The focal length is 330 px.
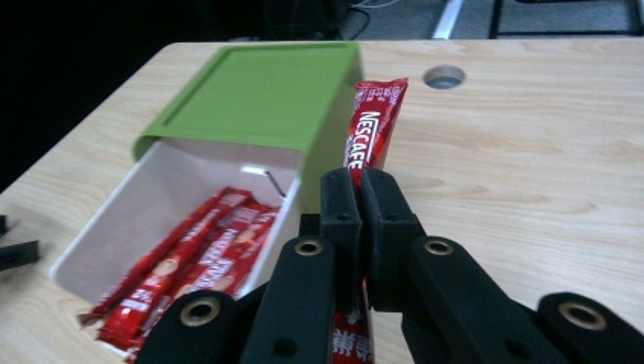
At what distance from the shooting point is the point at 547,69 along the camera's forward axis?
0.38 metres

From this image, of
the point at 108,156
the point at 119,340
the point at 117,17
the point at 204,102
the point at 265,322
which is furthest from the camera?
the point at 117,17

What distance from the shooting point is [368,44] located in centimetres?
49.8

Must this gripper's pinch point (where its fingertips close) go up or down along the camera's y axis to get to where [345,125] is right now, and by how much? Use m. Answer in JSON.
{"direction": "up", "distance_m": 0.050}

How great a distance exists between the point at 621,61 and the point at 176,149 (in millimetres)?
467

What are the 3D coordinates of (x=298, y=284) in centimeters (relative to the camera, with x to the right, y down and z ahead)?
(-0.4, 1.9, 6.1)

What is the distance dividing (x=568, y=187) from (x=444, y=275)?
289 millimetres

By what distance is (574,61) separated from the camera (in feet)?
1.23

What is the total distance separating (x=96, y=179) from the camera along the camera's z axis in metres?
0.44

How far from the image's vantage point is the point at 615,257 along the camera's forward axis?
0.786ft

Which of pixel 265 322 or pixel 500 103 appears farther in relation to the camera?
pixel 500 103

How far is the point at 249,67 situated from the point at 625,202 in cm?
32.5

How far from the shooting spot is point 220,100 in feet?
0.84

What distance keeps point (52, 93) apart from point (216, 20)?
51.4 cm

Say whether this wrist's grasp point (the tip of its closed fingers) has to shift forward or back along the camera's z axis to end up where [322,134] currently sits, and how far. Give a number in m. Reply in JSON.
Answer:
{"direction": "forward", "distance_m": 0.102}

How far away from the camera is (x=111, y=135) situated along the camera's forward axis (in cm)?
50.1

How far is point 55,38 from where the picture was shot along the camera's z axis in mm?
814

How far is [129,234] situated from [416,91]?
1.118 ft

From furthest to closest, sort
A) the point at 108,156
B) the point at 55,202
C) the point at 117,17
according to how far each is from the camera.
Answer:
the point at 117,17, the point at 108,156, the point at 55,202

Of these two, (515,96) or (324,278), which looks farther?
(515,96)

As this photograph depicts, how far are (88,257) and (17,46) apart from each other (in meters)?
0.85

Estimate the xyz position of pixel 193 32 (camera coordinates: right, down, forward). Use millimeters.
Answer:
(-433, -506, 1113)

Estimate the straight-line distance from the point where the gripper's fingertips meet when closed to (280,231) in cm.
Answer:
8.0

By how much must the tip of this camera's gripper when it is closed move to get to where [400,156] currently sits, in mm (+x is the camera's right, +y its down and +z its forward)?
(73, -32, 233)

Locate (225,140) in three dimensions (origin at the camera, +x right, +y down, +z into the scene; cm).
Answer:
(-6.3, -2.7, 21.7)

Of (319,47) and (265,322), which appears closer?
(265,322)

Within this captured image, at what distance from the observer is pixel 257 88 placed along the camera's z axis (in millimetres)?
256
